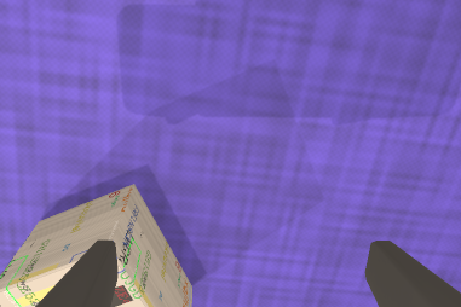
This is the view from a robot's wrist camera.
The TCP, moving up or down in the tool frame to center on the box located at 142,278, needs to go 4 cm down.
From the fingertips, the distance to point 157,109 comes to 8 cm.
Measured at the fingertips, my distance to point 13,152 is 12 cm.
